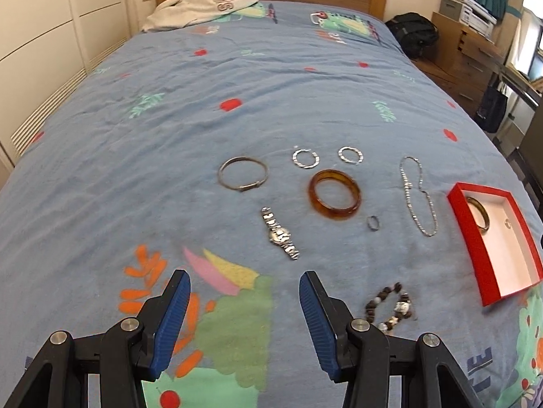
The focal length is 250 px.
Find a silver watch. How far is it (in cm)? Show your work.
Position in the image: (281, 238)
Endpoints: (260, 212), (297, 258)
Size in pixels = sqrt((297 - 260)^2 + (258 - 212)^2) = 59 px
Actual size ≈ 7.2 cm
Depth = focal length * actual size / size in pixels = 250 * 7.2 / 59 = 30.5 cm
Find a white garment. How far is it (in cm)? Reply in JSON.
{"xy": [198, 8], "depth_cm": 96.2}
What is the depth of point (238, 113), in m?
0.44
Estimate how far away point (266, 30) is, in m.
0.87
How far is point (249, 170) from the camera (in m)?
0.35
